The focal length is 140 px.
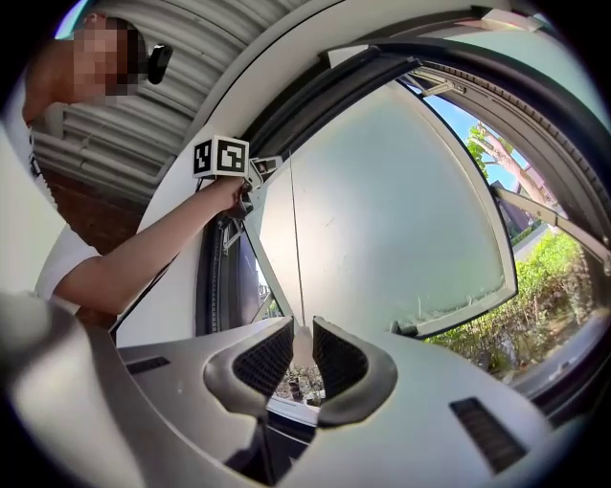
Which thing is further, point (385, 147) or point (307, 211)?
point (307, 211)

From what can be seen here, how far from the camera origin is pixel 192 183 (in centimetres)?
56.3

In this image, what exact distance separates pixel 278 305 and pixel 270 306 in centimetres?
3.2

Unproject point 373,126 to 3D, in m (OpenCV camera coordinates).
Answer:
(0.213, -0.370, 0.361)

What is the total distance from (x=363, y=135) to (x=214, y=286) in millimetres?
675

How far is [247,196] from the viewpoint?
10.87 inches

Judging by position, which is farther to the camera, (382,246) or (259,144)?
(259,144)

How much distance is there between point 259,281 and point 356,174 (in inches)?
21.91

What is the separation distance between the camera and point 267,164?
28.1 centimetres

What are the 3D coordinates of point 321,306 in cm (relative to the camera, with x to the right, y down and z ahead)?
(5.9, 23.2, 51.0)

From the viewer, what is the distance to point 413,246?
34.9 centimetres

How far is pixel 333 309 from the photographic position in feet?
1.596

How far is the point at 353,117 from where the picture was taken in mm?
384

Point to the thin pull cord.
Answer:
(296,238)

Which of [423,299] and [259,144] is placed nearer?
[423,299]

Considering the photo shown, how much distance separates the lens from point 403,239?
1.187 feet

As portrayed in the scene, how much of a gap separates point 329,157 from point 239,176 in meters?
0.341

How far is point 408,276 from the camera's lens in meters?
0.360
